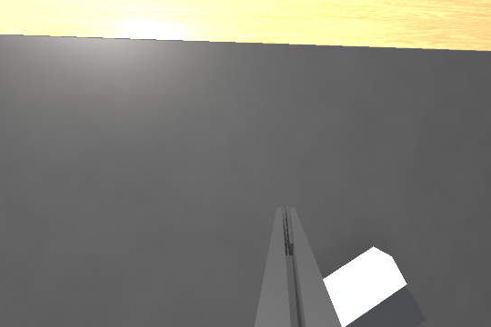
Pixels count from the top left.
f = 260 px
To face the block located at (363, 284) head-on, the hand should translate 8 cm right and 9 cm down.
Measured left/right from the fingertips, the spot at (393, 302) sits 12 cm right.
The along-axis distance from the fingertips to the block located at (363, 284) works out to 2 cm.
The distance from the fingertips to the spot at (247, 194) is 9 cm.
